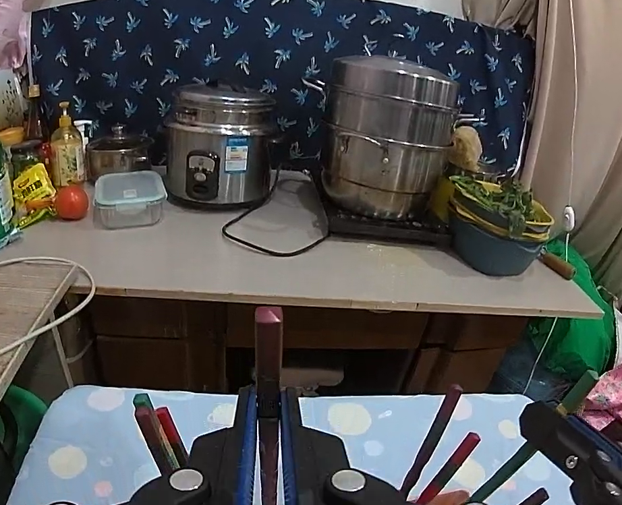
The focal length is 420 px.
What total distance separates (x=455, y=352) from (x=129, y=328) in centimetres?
72.4

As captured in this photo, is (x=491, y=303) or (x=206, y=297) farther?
(x=491, y=303)

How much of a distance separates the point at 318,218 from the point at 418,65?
15.97 inches

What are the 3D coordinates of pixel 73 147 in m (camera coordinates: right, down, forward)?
(-0.571, -0.270, 0.873)

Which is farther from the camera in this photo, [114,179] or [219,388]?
[219,388]

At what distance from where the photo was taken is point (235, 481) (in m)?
0.081

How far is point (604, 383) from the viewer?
0.866m

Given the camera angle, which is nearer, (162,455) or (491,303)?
(162,455)

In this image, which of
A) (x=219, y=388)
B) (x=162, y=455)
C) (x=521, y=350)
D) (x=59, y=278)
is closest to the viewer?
(x=162, y=455)

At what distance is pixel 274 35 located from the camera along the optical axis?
98.1cm

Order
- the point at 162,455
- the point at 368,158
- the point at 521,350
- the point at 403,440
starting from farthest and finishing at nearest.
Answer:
the point at 521,350, the point at 368,158, the point at 403,440, the point at 162,455

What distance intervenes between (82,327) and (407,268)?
26.78 inches

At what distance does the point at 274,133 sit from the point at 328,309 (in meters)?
0.410

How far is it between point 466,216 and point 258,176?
0.456m

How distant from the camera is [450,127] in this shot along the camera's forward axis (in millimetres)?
821

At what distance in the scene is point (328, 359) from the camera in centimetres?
121.3

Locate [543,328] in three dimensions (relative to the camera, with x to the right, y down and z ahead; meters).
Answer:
(0.606, 0.180, 0.940)

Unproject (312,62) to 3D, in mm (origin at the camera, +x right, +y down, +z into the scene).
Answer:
(14, -509, 1029)

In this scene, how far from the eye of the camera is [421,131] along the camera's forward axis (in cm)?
78.0

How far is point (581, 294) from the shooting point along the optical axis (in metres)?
0.821

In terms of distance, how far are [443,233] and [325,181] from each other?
0.285 metres

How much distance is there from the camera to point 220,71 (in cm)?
101.5

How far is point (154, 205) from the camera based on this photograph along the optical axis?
78.5cm
